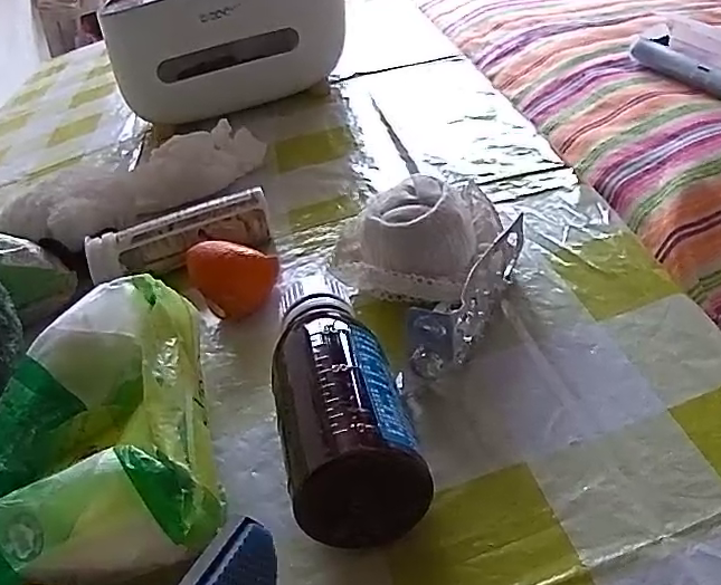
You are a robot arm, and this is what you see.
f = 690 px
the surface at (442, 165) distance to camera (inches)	16
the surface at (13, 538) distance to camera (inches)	8
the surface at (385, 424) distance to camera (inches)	8
